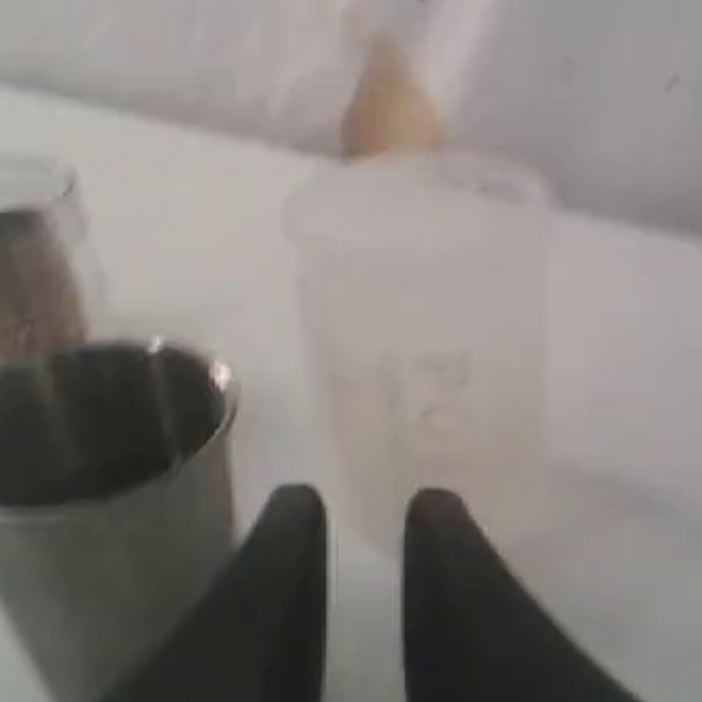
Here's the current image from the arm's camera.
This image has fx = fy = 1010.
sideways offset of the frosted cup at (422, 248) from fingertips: 24 millimeters right.
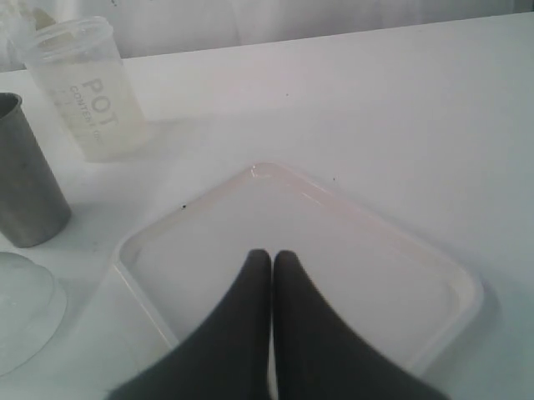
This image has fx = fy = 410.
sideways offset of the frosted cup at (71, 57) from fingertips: 194 millimeters left.
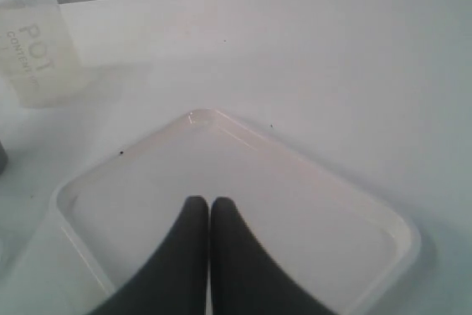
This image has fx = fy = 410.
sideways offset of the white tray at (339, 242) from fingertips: 94 millimeters right.
